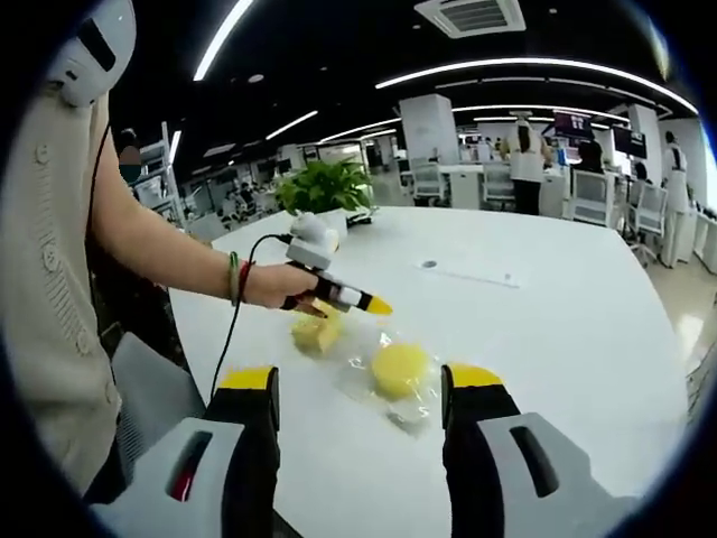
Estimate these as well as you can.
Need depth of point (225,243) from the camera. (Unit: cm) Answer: 139.7 cm
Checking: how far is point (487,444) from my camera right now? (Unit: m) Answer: 0.043 m
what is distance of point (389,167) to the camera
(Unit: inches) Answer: 215.9 in
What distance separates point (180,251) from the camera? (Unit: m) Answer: 0.229 m
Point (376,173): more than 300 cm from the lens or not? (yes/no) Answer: Yes
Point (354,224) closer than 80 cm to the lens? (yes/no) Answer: No
